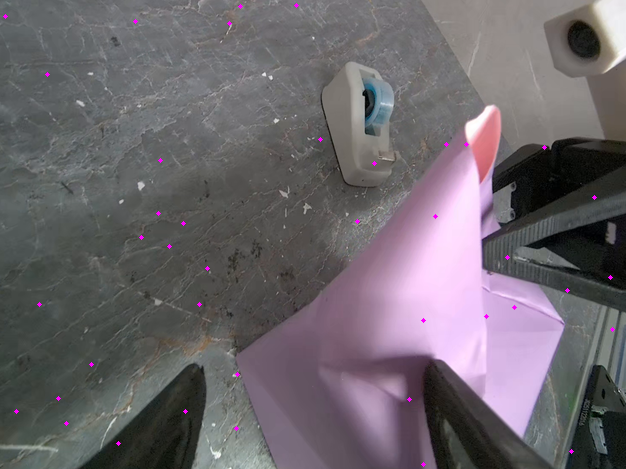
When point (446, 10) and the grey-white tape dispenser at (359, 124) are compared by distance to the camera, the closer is the grey-white tape dispenser at (359, 124).
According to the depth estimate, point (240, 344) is 0.202 meters from the camera.
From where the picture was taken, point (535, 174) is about 0.180 meters away.
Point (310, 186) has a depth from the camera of 0.274 meters.
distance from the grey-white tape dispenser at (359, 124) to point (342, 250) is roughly 0.121 meters
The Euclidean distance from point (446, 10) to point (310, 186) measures 0.589 meters.
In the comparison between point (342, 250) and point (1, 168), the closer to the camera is point (1, 168).
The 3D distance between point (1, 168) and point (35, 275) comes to 0.065 meters.
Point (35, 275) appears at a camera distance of 0.161 meters.
